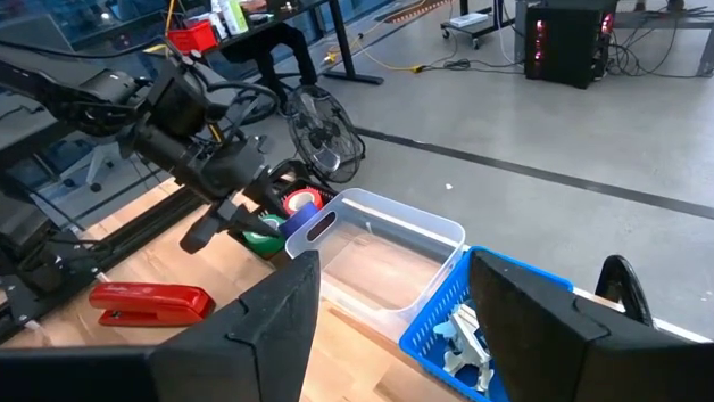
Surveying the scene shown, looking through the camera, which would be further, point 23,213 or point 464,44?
point 464,44

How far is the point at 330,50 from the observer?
13.987 feet

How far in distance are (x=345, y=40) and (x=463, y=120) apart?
4.966 ft

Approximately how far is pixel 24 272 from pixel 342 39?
324.5 centimetres

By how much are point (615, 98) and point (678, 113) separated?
1.161ft

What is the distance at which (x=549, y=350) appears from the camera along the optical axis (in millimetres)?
67

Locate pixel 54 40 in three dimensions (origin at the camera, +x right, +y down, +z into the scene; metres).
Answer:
(-2.234, -1.182, 2.722)

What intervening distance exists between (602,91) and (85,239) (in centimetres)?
287.3

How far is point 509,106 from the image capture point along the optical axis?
8.277 ft

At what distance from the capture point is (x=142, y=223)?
2.349 feet

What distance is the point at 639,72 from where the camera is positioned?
2484mm

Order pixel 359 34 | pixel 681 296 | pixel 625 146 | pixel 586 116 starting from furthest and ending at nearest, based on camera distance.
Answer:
pixel 359 34 > pixel 586 116 > pixel 625 146 > pixel 681 296

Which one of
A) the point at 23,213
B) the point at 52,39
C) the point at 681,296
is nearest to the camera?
the point at 23,213

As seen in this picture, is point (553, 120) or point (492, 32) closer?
point (553, 120)

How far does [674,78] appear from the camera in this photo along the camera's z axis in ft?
7.624

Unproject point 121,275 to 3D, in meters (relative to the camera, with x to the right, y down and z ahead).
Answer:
(-0.404, 0.127, 0.632)

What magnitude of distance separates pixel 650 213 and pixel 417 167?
1141mm

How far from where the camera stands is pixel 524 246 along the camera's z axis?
1.548 metres

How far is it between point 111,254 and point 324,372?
47.9 cm

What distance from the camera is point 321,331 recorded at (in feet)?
1.494

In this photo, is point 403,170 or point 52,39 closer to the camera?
point 403,170

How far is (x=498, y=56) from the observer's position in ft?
10.585

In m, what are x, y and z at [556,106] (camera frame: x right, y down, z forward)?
(1.324, -0.627, 2.385)
